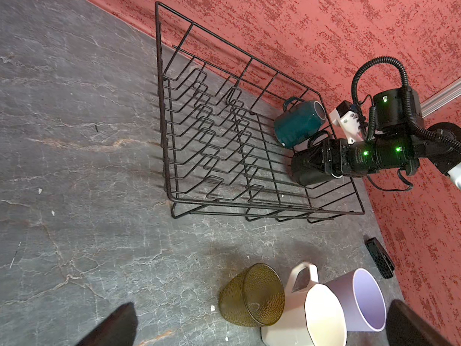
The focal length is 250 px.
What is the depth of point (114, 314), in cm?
8.5
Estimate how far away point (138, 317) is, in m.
0.306
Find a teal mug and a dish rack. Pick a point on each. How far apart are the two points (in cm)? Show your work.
Teal mug: at (300, 121), depth: about 60.0 cm
Dish rack: at (222, 93), depth: about 61.6 cm
Difference in the image plane: about 19.7 cm
Depth difference = 61.6 - 60.0 = 1.6 cm
Distance = sqrt(difference in the image plane^2 + depth difference^2) = sqrt(19.7^2 + 1.6^2) = 19.8 cm
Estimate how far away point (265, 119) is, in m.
0.690
